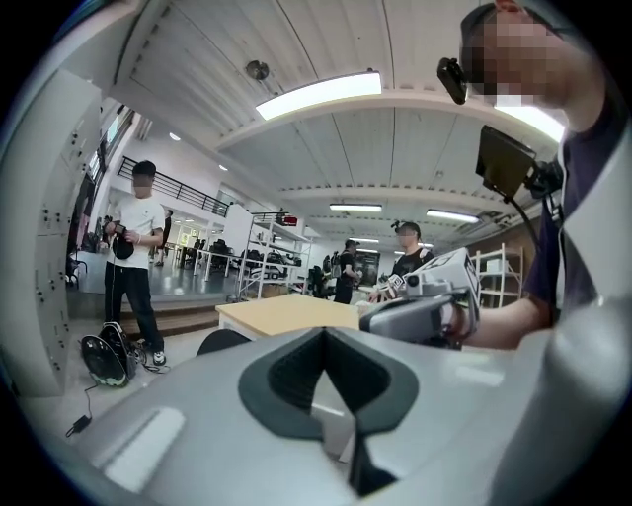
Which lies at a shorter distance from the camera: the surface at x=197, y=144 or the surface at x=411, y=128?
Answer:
the surface at x=411, y=128
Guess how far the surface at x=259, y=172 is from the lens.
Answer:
282 cm
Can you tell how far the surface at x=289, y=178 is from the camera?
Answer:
298 cm
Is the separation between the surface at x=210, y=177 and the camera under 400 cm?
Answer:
no
